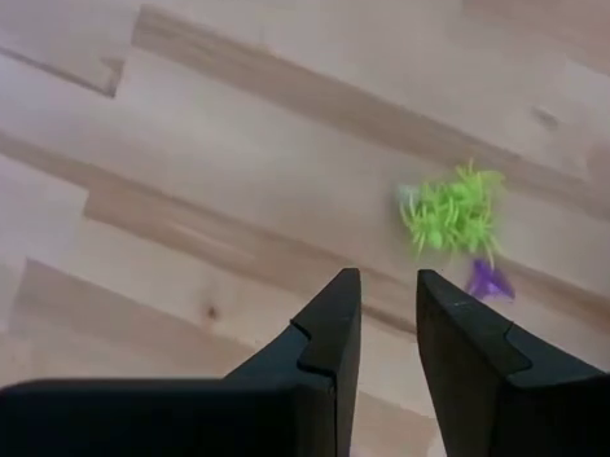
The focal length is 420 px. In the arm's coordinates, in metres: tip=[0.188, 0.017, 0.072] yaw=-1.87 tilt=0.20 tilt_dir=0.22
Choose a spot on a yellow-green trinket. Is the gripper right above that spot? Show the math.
Yellow-green trinket: pixel (453, 214)
Going straight down, the gripper lands at: (399, 229)
Gap right in the image ~ 0.024 m
Gap up in the image ~ 0.007 m
Image right, in the arm's axes = (cos(yaw), sin(yaw)) = (cos(-1.87), sin(-1.87)) = (-0.295, -0.956)
Image up, in the arm's axes = (-sin(yaw), cos(yaw)) = (0.956, -0.295)
Move = gap right * image right + gap up * image up = 0.024 * (-0.295, -0.956) + 0.007 * (0.956, -0.295) = (0.000, -0.025) m
Target = tip + move = (0.188, 0.017) + (0.000, -0.025) = (0.188, -0.008) m
Length of the move = sqrt(0.000**2 + (-0.025)**2) = 0.025 m
Lined up (within 0.02 m)? 0.025 >= 0.02, so no
